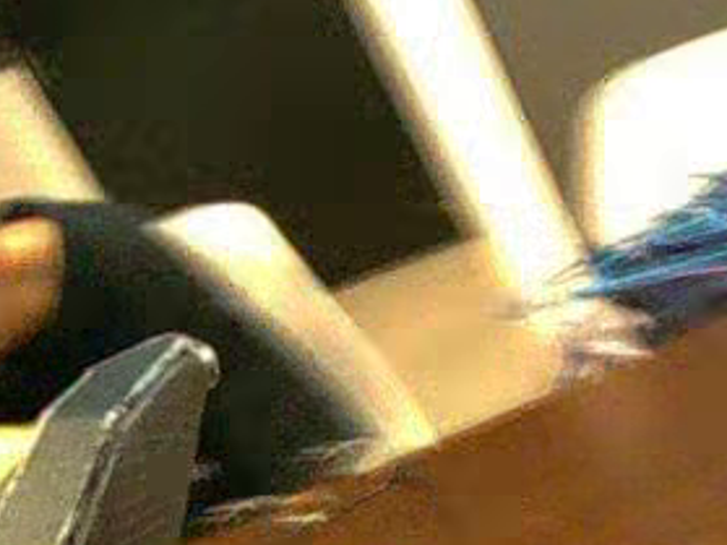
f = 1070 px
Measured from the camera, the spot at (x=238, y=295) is 90.6 centimeters away.
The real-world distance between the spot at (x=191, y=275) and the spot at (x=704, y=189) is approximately 48.5 centimeters.
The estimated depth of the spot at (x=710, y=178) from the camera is 99.5 centimeters.
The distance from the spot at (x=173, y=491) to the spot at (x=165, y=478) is 0.4 centimeters.
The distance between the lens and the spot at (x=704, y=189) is 99.7 centimeters.
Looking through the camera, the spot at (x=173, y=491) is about 10.4 centimeters away.
